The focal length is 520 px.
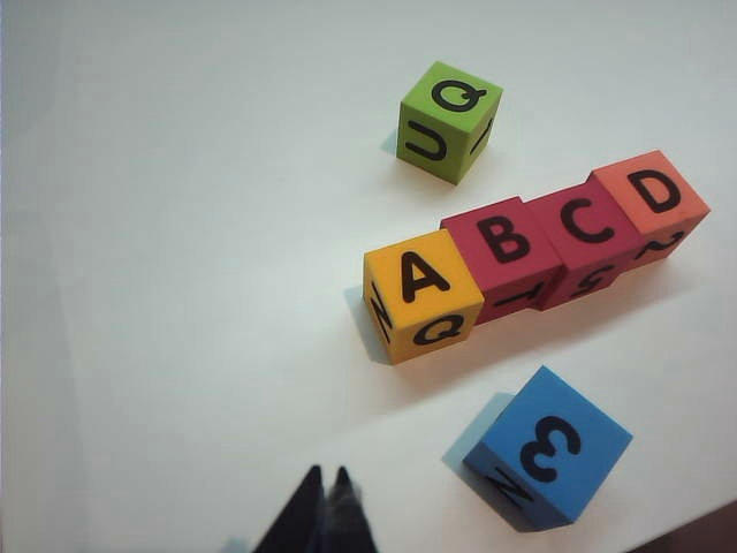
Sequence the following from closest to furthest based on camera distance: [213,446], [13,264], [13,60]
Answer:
[213,446], [13,264], [13,60]

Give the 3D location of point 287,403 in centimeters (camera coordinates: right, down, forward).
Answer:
(-5.1, 7.0, 29.1)

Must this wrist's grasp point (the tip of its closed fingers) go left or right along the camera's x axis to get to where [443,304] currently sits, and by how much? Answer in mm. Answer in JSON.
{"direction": "right", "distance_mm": 43}

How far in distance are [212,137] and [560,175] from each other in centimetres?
25.8

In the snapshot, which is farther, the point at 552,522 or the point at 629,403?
the point at 629,403

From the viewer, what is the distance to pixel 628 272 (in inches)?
13.45

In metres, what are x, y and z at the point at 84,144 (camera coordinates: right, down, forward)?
(-0.214, -0.097, 0.382)

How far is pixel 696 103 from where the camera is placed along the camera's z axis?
42.4cm

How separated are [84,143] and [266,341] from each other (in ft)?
0.701

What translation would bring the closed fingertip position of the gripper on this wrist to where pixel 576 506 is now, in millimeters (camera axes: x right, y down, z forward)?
(92, 58, 125)

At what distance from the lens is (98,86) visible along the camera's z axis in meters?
0.413

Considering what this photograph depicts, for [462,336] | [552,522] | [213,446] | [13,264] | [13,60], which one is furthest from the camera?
[13,60]

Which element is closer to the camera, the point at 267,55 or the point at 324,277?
the point at 324,277

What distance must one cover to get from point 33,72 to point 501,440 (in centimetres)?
44.9

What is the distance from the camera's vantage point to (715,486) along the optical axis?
0.276m

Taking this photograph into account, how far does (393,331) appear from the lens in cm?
26.7

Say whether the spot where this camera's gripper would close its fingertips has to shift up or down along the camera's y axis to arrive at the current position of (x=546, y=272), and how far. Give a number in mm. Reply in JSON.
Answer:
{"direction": "up", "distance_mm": 41}

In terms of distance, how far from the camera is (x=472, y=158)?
1.241 feet

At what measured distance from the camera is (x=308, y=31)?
0.455 meters

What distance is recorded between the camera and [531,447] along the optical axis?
233 millimetres

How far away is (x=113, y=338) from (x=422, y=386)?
0.182 metres

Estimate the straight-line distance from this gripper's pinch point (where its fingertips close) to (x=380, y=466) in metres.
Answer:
0.191

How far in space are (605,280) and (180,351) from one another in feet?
0.843

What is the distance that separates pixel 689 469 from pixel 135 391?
0.304m

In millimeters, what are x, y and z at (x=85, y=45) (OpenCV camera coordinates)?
(-244, -194, 437)

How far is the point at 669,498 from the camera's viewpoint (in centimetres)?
27.2

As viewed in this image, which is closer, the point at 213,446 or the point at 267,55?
the point at 213,446
